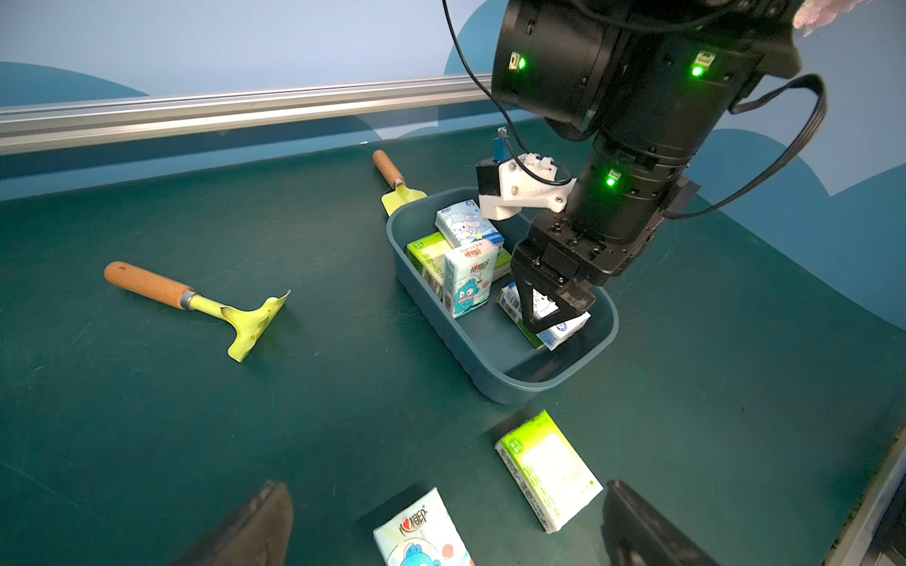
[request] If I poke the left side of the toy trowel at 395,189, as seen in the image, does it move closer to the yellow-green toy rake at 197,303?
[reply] No
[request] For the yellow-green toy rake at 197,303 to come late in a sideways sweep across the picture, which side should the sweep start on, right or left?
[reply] Right
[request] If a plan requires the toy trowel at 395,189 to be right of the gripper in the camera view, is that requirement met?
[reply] No
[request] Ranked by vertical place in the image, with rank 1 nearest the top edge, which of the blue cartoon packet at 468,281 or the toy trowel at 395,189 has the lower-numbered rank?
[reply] The toy trowel
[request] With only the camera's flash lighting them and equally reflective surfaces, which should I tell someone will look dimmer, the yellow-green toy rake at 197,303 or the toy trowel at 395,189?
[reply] The toy trowel
